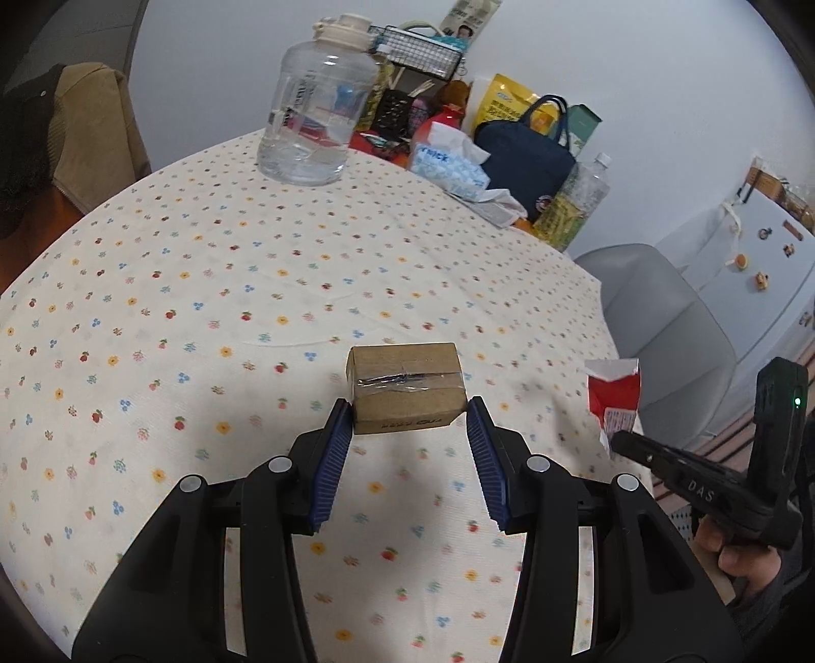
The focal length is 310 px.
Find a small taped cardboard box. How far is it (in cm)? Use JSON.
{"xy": [405, 392], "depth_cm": 12.0}
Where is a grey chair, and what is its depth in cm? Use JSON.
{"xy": [657, 326], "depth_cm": 52.4}
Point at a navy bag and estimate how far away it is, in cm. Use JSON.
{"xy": [524, 158], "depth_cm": 54.4}
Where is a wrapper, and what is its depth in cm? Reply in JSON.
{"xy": [614, 390], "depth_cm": 19.6}
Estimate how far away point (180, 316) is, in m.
0.168
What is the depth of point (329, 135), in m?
0.312
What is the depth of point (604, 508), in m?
0.061
